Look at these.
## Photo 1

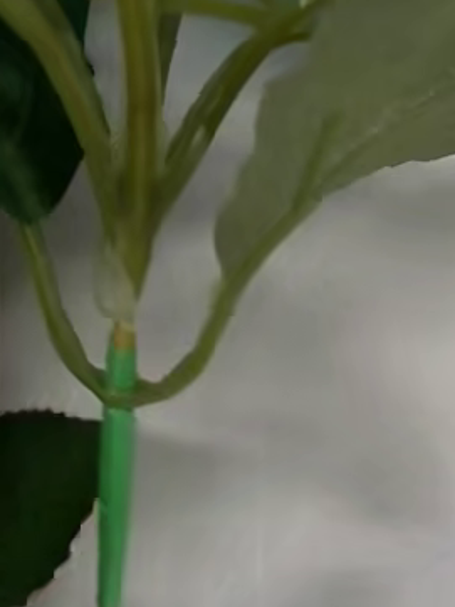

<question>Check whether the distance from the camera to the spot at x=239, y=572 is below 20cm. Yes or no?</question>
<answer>yes</answer>
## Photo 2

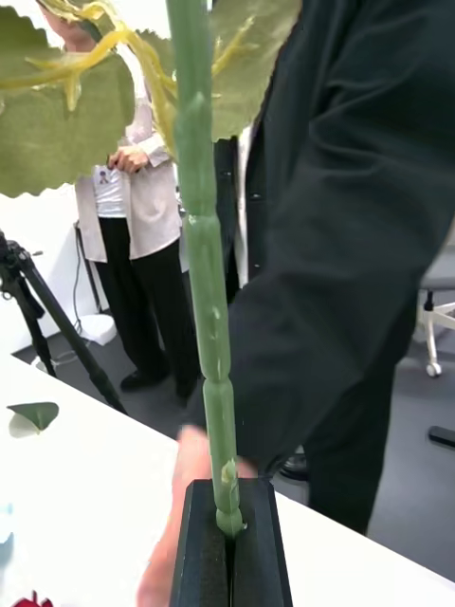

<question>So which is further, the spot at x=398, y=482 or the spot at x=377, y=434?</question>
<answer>the spot at x=398, y=482</answer>
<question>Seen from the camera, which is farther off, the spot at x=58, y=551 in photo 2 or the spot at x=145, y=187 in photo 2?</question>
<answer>the spot at x=145, y=187 in photo 2</answer>
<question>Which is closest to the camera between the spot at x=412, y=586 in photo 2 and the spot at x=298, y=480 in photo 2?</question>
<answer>the spot at x=412, y=586 in photo 2</answer>
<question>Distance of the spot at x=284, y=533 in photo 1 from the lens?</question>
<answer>about 11.5cm</answer>
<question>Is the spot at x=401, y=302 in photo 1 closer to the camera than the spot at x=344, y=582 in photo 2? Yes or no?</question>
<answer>yes</answer>
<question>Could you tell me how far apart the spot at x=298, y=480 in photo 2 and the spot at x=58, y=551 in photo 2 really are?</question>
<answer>about 108.8cm</answer>
